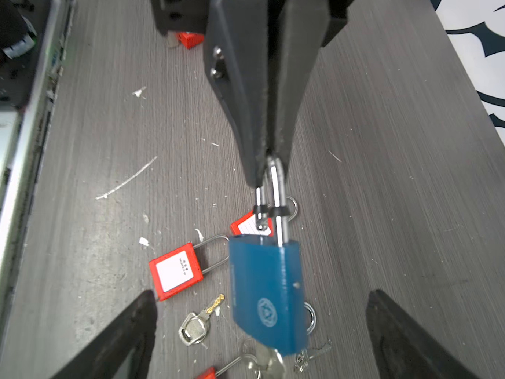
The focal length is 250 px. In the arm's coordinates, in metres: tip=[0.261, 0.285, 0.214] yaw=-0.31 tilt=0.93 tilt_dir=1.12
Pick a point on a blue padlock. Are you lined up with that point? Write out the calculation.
Blue padlock: at (267, 293)
Going straight down, the gripper lands at: (256, 300)
Offset right in the picture ≈ 0.003 m
Offset up in the picture ≈ 0.003 m
Picture right, in the arm's axes = (cos(yaw), sin(yaw)) = (cos(-0.31), sin(-0.31)) = (0.952, -0.305)
Picture up, in the arm's axes = (-sin(yaw), cos(yaw)) = (0.305, 0.952)
Move = offset right · picture right + offset up · picture up = 0.003 · (0.952, -0.305) + 0.003 · (0.305, 0.952) = (0.004, 0.002) m
Goal = tip + move = (0.261, 0.285) + (0.004, 0.002) = (0.265, 0.287) m
Distance to move = √(0.004² + 0.002²) = 0.004 m
Lined up (within 0.02 m)? 0.004 < 0.02, so yes
